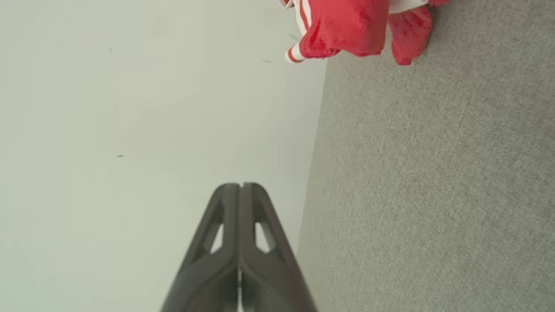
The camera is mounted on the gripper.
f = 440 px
How much distance separates the camera from the spot at pixel x=175, y=132? No need to be exact.
61 cm.
what is distance of the spot at pixel x=422, y=186 to the camera
No need to be exact.
22 cm.
is the camera less than 24 cm away from the spot at pixel x=28, y=195
Yes or no?
No.
How far is the spot at pixel x=198, y=194 from where the picture was taken? No need to be exact.
66 cm.
